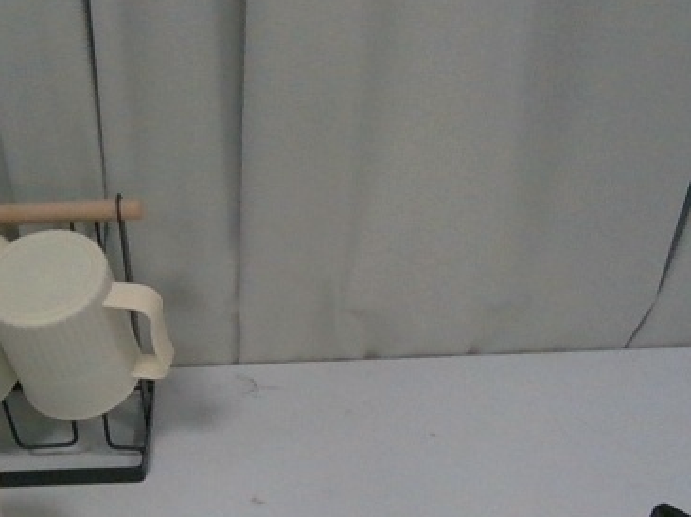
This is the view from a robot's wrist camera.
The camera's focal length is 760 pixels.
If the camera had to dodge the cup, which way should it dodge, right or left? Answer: right
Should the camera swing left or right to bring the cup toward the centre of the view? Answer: left
